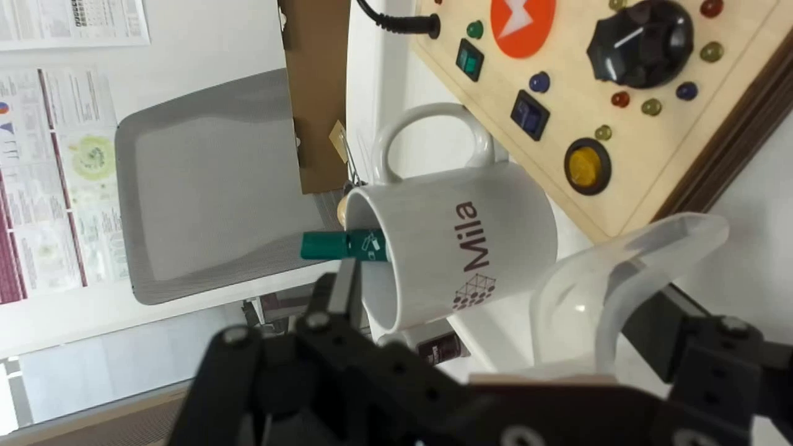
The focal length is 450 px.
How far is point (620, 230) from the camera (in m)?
0.18
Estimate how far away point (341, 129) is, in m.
0.92
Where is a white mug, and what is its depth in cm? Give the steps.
Position in the image: (463, 218)
Edge pixels: (410, 110), (473, 306)
Apparent span = sqrt((473 - 410)**2 + (306 - 110)**2) = 206 px
Real span ~ 11.5 cm
Distance = focal length * real span / apparent span = 450 * 11.5 / 206 = 25.1 cm
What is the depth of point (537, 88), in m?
0.20
